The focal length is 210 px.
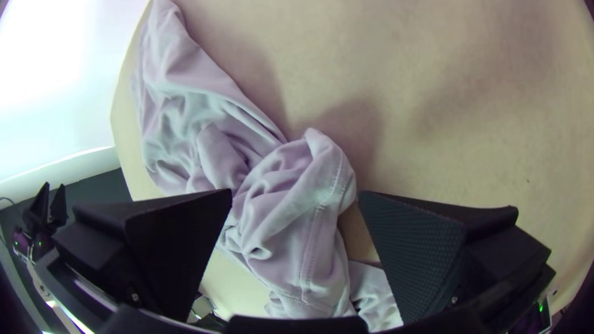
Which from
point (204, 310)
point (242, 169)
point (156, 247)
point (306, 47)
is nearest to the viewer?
point (156, 247)

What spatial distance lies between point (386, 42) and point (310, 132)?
3.10 inches

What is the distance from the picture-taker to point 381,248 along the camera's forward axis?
0.082m

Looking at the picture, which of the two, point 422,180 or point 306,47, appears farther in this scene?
point 306,47

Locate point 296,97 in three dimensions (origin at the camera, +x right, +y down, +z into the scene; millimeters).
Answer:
(1, -34, 161)

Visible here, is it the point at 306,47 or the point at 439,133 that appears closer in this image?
the point at 439,133

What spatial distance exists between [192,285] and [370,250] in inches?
5.36

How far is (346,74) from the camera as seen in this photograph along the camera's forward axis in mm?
137

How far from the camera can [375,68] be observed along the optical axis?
0.126 meters

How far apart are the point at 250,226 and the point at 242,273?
0.209 meters

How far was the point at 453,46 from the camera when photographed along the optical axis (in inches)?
3.75

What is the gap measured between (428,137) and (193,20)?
0.271 metres

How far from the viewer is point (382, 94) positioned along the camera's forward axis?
0.128 meters

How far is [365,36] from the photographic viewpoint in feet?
0.407

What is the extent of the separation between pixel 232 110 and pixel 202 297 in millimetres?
546

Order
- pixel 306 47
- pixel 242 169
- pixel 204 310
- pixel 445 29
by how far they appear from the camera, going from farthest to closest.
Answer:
pixel 204 310 → pixel 242 169 → pixel 306 47 → pixel 445 29

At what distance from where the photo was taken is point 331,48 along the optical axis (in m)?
0.138

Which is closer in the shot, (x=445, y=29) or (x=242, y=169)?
(x=445, y=29)

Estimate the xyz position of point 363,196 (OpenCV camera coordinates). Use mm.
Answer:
(35, 28, 103)

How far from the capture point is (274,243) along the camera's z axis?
4.84 inches

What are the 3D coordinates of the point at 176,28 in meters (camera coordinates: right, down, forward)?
(-0.139, -0.131, 0.193)

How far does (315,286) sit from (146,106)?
29.4 centimetres

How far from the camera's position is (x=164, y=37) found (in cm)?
19.5
